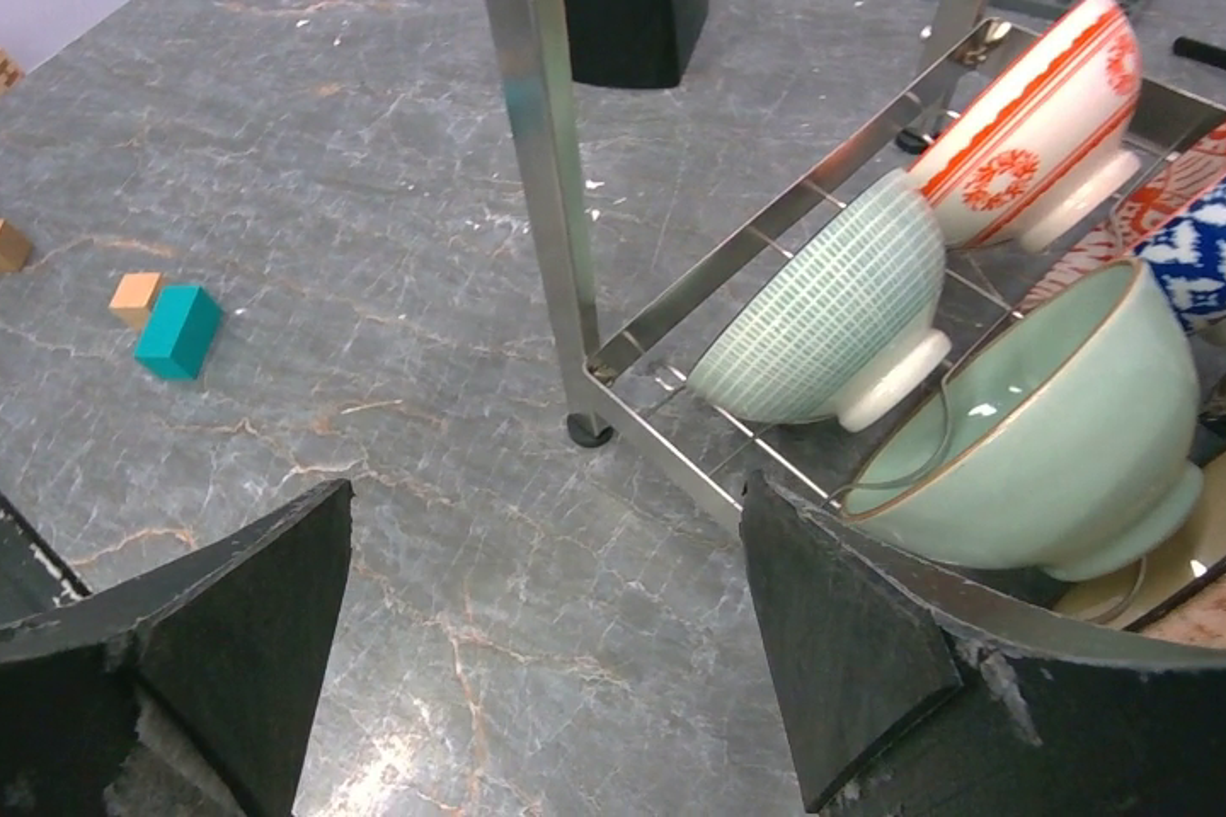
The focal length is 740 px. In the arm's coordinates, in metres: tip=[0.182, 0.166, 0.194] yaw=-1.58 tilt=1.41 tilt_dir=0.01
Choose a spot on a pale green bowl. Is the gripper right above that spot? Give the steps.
Pale green bowl: pixel (1059, 489)
Where the gripper would land: (618, 670)
Gap right in the picture ≈ 0.131 m
Gap up in the picture ≈ 0.020 m
Picture right, in the arm's axes = (cos(yaw), sin(yaw)) = (cos(-1.58), sin(-1.58)) = (-0.009, -1.000)
Picture up, in the arm's axes = (-sin(yaw), cos(yaw)) = (1.000, -0.009)
Move = gap right × picture right + gap up × picture up = 0.131 × (-0.009, -1.000) + 0.020 × (1.000, -0.009) = (0.019, -0.131) m
New position = tip + move = (0.182, 0.166) + (0.019, -0.131) = (0.201, 0.035) m
Distance to move = √(0.019² + (-0.131)²) = 0.132 m
Lined up (within 0.02 m)? 0.132 ≥ 0.02, so no
